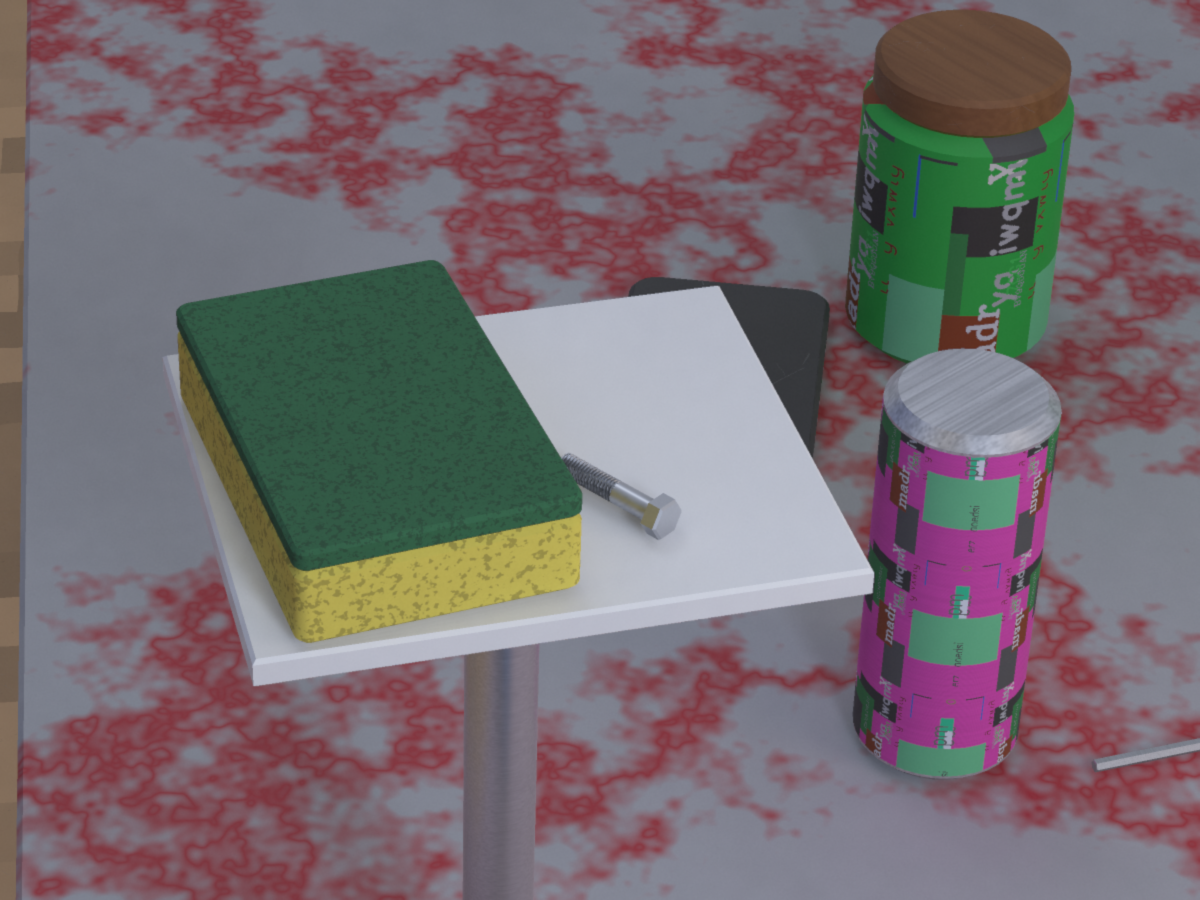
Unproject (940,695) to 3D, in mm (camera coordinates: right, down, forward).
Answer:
(105, 76, 1034)

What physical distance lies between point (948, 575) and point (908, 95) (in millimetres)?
239

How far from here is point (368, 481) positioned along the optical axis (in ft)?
2.53

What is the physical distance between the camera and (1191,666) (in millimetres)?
1109

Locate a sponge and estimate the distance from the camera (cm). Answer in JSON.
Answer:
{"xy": [377, 450], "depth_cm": 78.2}

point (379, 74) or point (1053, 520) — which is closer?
point (1053, 520)

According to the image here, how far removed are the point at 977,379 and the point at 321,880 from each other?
9.79 inches

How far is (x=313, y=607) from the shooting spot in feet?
2.49

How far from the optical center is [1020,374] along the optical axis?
3.304 ft

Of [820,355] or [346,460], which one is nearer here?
[346,460]

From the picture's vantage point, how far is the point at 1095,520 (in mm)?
1172

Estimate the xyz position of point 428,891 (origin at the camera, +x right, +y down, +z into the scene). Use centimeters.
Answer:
(-5.2, 13.3, 101.2)

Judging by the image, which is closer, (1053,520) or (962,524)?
(962,524)

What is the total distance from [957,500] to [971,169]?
0.745 feet

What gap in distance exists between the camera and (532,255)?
129.9cm

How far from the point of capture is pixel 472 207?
1.33 metres

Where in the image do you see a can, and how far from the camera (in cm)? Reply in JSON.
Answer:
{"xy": [954, 561], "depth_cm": 100.4}

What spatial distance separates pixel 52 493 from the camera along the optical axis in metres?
1.17

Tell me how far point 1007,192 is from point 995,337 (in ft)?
0.21
